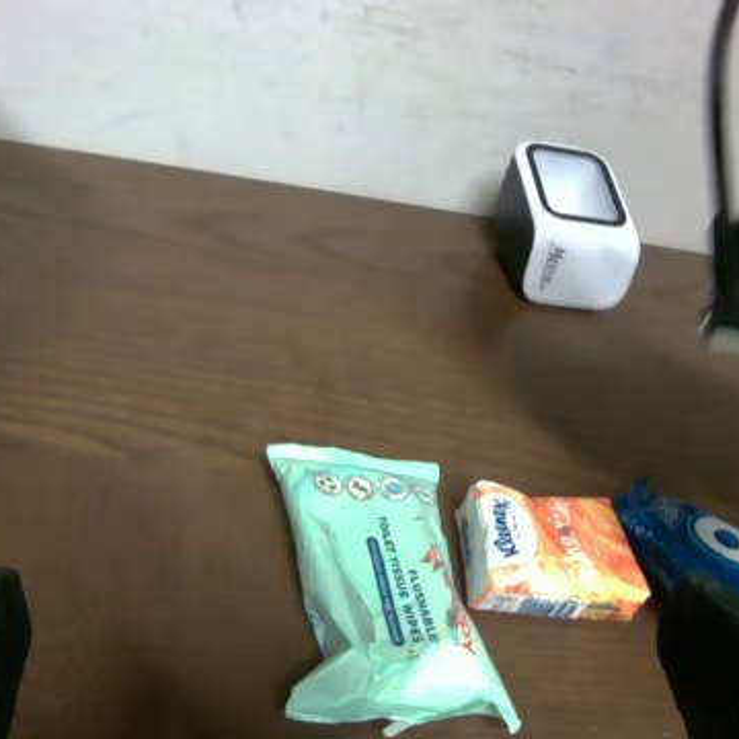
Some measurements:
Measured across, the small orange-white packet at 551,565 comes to 5 cm.
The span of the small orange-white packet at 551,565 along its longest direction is 7 cm.
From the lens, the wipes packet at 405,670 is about 23 cm away.
